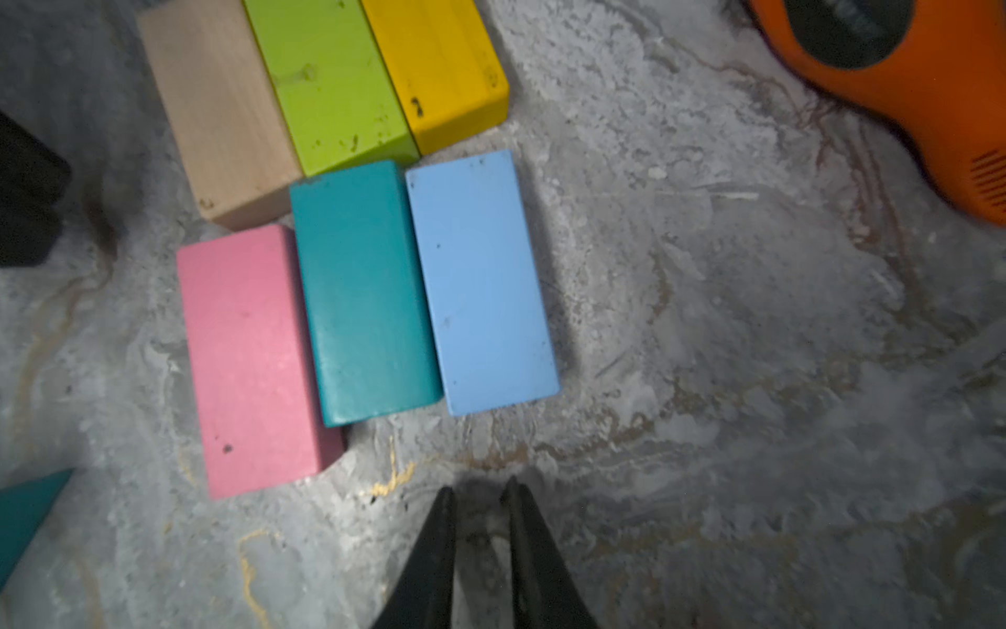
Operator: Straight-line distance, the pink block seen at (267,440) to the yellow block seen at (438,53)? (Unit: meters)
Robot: 0.102m
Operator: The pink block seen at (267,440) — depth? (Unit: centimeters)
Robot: 8.5cm
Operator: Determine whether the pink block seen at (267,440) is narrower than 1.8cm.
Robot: No
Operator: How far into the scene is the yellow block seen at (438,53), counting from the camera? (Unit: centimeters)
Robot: 9.5cm
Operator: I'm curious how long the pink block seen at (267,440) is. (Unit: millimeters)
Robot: 59mm
